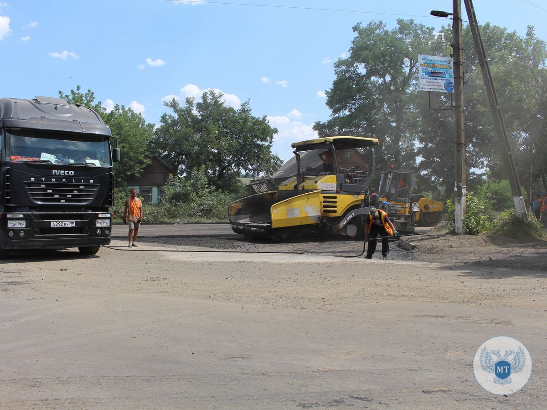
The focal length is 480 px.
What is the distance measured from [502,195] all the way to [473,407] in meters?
43.5

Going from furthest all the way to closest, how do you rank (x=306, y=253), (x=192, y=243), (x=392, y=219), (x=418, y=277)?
1. (x=392, y=219)
2. (x=192, y=243)
3. (x=306, y=253)
4. (x=418, y=277)

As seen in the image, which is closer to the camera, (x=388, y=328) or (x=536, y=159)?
(x=388, y=328)

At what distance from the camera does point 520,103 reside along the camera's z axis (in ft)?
82.9

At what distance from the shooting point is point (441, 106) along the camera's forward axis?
4069cm

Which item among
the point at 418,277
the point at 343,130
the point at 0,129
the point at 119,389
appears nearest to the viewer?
the point at 119,389

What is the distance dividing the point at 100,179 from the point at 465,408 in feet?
34.1

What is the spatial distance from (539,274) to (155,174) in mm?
44300

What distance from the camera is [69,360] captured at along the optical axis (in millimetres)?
4512

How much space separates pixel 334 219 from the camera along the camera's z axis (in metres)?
16.3

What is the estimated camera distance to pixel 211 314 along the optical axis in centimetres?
616

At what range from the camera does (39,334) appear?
532cm

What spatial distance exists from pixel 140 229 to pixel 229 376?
806 inches

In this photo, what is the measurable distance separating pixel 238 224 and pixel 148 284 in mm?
9147

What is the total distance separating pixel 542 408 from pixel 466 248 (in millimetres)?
10782

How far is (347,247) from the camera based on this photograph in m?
14.7

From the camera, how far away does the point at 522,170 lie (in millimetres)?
29828

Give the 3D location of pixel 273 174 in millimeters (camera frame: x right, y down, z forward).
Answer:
(24, -3194, 49375)

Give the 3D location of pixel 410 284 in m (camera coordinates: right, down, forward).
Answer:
(2.38, 1.38, 8.23)

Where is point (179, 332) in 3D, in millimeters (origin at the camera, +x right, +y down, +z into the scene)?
(-1055, 1435, 5359)

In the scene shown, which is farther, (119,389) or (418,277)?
(418,277)

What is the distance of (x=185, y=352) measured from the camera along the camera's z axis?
468 cm

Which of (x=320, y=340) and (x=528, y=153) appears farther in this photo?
(x=528, y=153)
